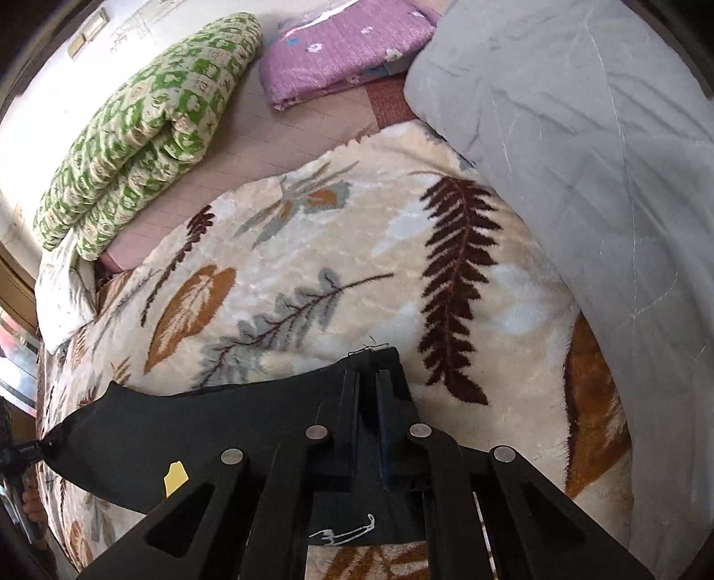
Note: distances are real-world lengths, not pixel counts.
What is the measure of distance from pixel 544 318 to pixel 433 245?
10.2cm

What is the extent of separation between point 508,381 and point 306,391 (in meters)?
0.116

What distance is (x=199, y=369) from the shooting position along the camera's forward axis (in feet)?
0.724

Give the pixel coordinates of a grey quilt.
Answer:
(602,178)

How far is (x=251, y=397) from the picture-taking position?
0.157 metres

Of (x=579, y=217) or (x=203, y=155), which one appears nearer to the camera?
(x=579, y=217)

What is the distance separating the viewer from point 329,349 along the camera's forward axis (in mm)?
187

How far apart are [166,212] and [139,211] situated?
6.6cm

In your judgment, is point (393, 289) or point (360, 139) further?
point (360, 139)

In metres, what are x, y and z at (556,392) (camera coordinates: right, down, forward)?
(0.110, 0.049, 0.124)

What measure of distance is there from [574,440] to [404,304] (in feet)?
0.467

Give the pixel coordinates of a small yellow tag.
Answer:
[175,478]

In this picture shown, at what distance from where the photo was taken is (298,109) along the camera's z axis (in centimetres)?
31.7

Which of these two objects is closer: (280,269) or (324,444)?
(324,444)

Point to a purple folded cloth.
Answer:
[343,48]

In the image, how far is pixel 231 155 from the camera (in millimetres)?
348

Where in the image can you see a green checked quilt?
(143,133)

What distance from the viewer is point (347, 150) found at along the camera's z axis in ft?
1.143

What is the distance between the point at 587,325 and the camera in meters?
0.135

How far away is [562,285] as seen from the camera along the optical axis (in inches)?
6.09

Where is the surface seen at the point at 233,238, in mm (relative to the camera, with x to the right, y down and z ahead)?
(-171, -89, 322)
